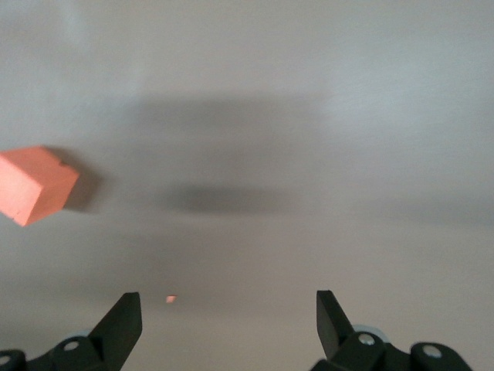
> I want to touch the orange block at (x=36, y=183). How should I move, in my own frame?
Options: left 21.7 centimeters, down 4.5 centimeters, forward 16.4 centimeters | left 21.7 centimeters, up 4.5 centimeters, forward 16.4 centimeters | right 21.7 centimeters, up 4.5 centimeters, forward 16.4 centimeters | right 21.7 centimeters, down 4.5 centimeters, forward 16.4 centimeters
left 21.7 centimeters, up 4.5 centimeters, forward 16.4 centimeters
